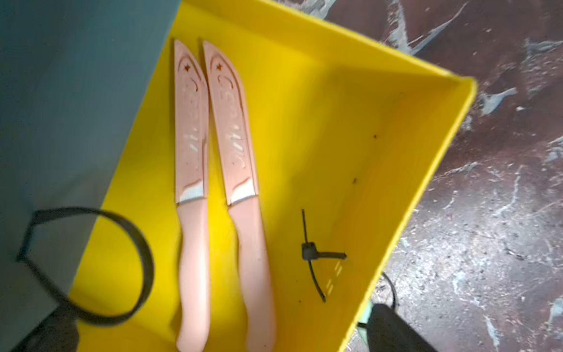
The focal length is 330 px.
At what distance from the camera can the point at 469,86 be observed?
0.12 m

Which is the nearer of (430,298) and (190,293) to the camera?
(190,293)

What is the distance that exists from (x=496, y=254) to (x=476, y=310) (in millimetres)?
41

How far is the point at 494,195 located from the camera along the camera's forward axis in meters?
0.27

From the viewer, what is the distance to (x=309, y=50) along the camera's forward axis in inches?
6.45

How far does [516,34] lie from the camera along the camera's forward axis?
0.827 ft

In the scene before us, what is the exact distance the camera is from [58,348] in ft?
0.26

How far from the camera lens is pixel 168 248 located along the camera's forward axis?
192 mm

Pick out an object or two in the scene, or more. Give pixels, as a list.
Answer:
- drawer [334, 71]

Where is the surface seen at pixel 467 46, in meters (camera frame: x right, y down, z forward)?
(0.129, -0.089, 0.253)

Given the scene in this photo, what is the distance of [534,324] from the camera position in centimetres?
28.3

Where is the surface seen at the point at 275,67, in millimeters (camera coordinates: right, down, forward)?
(-4, -58, 182)

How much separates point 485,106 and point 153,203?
9.39 inches

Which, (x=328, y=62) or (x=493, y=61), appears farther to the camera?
(x=493, y=61)

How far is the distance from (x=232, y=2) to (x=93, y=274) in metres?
0.17

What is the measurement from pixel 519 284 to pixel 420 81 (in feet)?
0.67

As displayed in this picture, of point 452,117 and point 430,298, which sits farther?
point 430,298

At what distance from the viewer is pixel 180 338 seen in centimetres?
19.3
